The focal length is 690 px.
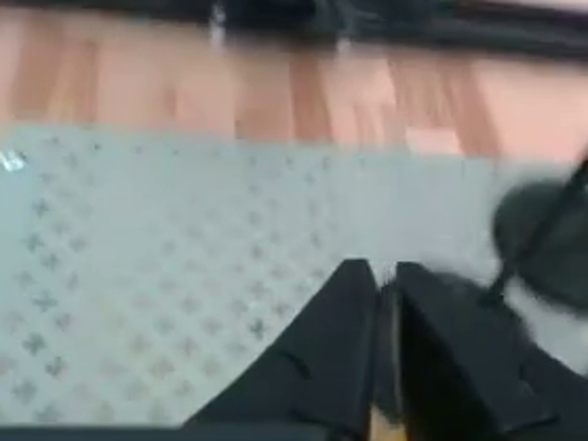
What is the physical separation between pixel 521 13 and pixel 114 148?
1.641 ft

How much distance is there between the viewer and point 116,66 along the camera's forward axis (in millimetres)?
514

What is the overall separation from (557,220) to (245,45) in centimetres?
35.3

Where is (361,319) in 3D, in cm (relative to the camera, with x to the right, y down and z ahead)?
(0.8, 1.1, 8.1)

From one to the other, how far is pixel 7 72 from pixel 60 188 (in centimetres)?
27.2

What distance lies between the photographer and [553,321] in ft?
0.864

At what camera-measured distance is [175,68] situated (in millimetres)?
524

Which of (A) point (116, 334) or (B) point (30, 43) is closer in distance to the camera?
(A) point (116, 334)

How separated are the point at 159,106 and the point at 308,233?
0.262 meters

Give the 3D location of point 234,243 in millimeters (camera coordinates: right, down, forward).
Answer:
(-22, 8, 261)

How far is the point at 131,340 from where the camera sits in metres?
0.229

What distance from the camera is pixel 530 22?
2.118ft

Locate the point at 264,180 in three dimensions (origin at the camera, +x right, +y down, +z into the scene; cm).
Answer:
(-1.2, -1.7, 28.4)

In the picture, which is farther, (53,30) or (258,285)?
(53,30)

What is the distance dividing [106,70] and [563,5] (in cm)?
46.9

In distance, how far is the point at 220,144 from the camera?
0.291m

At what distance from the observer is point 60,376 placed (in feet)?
0.713

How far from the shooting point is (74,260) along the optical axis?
0.244 meters

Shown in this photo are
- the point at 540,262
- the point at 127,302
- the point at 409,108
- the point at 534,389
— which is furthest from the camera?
the point at 409,108

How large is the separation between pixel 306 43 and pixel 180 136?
0.309 meters

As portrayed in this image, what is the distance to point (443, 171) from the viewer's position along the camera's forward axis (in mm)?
308

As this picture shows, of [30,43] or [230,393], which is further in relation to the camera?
[30,43]

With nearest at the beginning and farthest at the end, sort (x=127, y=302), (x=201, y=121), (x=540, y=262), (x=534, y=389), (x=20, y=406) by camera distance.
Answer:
(x=534, y=389) → (x=20, y=406) → (x=127, y=302) → (x=540, y=262) → (x=201, y=121)
